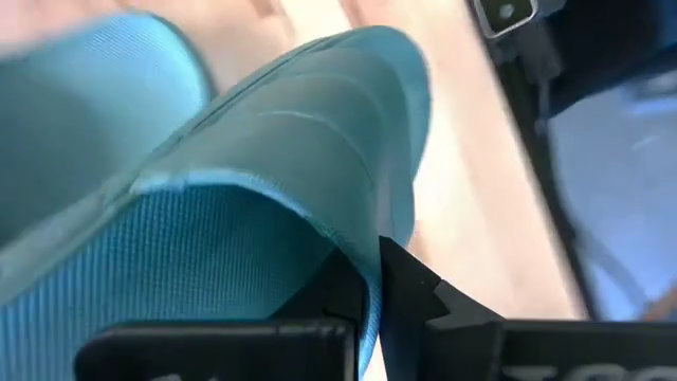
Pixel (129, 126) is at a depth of 0.220 m.
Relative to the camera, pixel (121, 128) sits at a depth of 0.219 m.
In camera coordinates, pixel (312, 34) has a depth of 0.240 m.
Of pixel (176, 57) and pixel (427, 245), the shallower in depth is pixel (176, 57).
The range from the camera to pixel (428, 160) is 0.269 m.
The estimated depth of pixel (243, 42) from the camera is 0.229 m.
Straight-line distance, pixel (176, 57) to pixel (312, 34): 0.092 m.
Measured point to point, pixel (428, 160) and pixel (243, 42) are 0.159 m apart.
